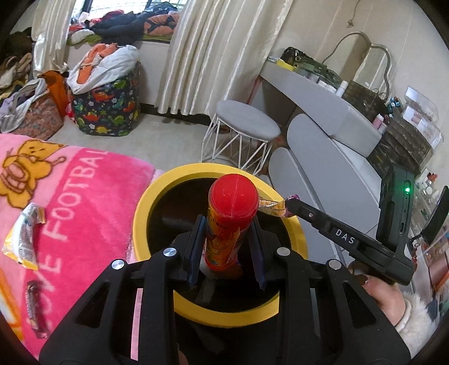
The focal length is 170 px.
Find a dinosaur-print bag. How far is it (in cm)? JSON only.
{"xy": [108, 109], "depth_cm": 84.2}
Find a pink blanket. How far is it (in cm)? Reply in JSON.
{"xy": [89, 191], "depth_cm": 22.0}
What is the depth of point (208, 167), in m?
0.319
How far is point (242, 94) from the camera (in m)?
1.224
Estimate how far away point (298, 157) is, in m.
0.690
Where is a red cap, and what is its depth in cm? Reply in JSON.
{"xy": [233, 195], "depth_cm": 9.3}
